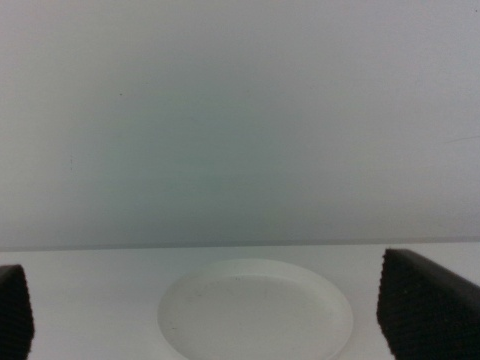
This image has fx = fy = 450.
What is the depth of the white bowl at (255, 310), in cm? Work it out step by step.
Real span: about 19.7 cm
Edges: (158, 309), (350, 309)
Apparent span = 350 - 158 = 192 px
Distance = focal length * real span / apparent span = 450 * 19.7 / 192 = 46.2 cm
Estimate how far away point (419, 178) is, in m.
0.627
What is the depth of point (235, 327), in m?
0.453
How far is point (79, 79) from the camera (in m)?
0.601
